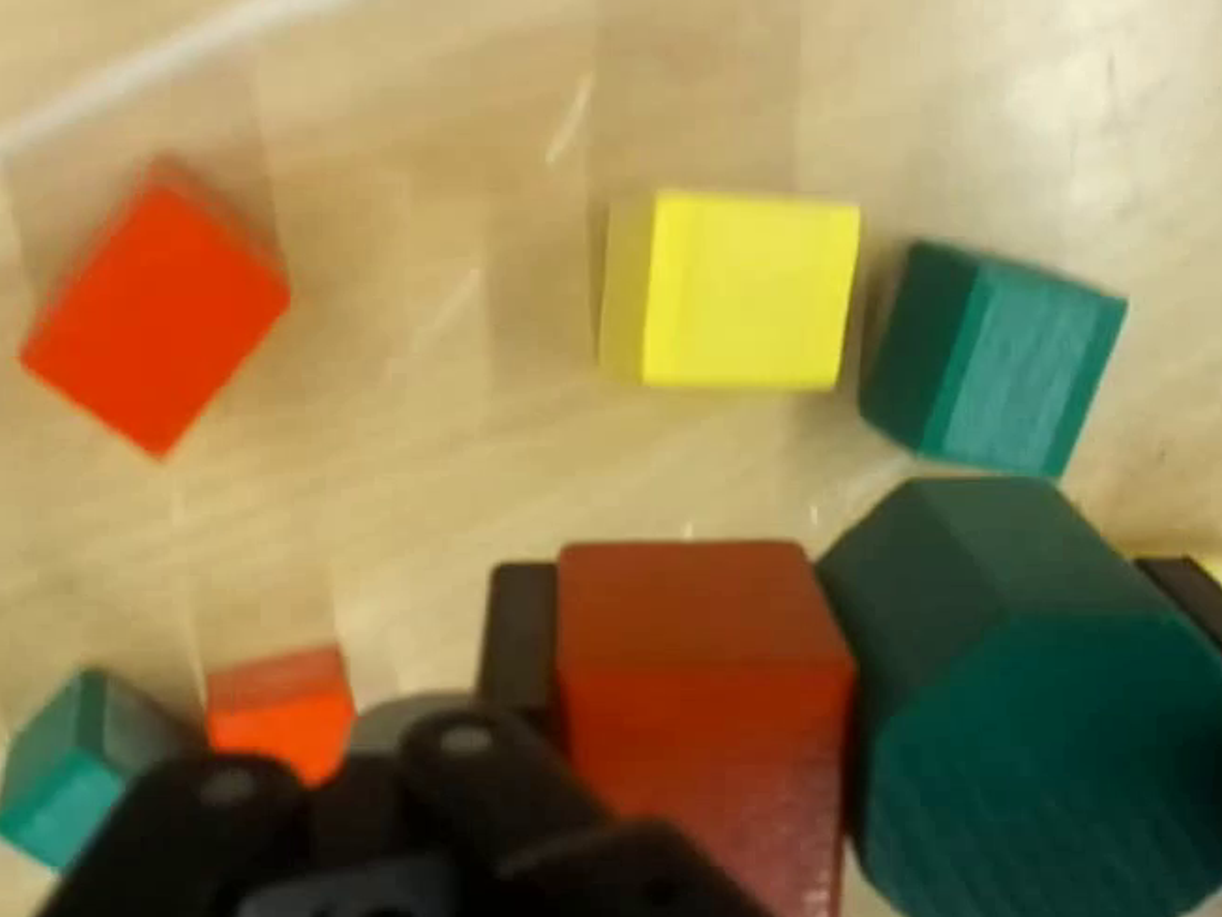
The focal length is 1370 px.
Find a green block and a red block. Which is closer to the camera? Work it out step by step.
Green block: at (990, 359), depth ≈ 27.2 cm
Red block: at (158, 321), depth ≈ 21.9 cm
Compare the depths: 21.9 < 27.2
Closer to the camera: red block
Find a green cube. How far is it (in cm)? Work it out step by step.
Location: (100, 734)
Edges: (8, 840), (149, 700)
Apparent size = √((149 - 8)² + (840 - 700)²) = 199 px
Actual size ≈ 3.8 cm
Distance = focal length × actual size / apparent size = 1370 × 3.8 / 199 = 26.2 cm
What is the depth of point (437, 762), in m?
0.12
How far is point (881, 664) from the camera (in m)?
0.13
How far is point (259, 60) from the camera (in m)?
0.24
